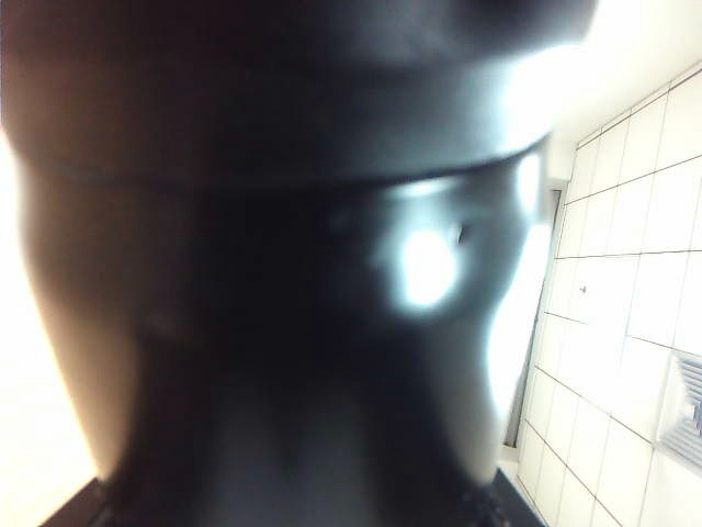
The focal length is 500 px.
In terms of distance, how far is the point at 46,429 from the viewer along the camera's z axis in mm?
458

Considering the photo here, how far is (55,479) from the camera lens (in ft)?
1.586

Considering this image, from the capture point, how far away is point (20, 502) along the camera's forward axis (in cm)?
43.4

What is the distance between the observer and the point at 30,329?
16.28 inches

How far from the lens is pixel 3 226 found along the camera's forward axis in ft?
1.204

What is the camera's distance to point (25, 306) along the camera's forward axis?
0.405m

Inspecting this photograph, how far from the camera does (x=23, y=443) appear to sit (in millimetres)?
428

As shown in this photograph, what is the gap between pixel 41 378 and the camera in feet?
1.439

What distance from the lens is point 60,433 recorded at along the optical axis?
481mm
